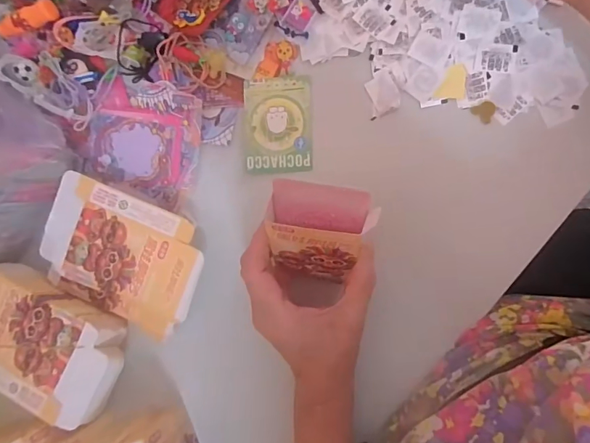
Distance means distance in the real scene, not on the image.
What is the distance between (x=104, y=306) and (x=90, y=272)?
36mm

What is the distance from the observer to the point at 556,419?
0.229 m

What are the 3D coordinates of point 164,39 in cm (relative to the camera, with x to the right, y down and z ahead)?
(-11.9, -16.8, 38.4)

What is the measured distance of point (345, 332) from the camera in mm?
307

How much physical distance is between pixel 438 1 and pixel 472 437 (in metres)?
0.330

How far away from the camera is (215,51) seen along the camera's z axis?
380 mm

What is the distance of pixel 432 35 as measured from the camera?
33.3 cm

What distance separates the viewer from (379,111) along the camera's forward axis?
0.349 metres

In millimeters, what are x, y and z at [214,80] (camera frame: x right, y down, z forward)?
(-73, -131, 384)

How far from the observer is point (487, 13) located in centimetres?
31.9

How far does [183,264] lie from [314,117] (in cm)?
17.1

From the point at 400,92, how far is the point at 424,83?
0.072 ft

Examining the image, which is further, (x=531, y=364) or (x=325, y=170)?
(x=325, y=170)

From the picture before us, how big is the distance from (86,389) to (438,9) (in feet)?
1.407

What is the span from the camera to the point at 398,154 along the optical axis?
0.354m

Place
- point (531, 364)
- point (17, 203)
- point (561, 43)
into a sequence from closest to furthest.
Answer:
point (531, 364) < point (561, 43) < point (17, 203)

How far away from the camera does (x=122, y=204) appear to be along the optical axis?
1.248ft

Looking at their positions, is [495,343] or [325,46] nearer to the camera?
[495,343]

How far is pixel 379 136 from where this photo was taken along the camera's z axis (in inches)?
13.92

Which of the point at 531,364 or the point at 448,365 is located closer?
the point at 531,364

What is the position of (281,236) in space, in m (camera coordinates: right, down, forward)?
(-0.008, 0.009, 0.294)

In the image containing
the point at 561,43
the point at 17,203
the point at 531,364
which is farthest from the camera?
the point at 17,203

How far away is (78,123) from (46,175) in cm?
5.5
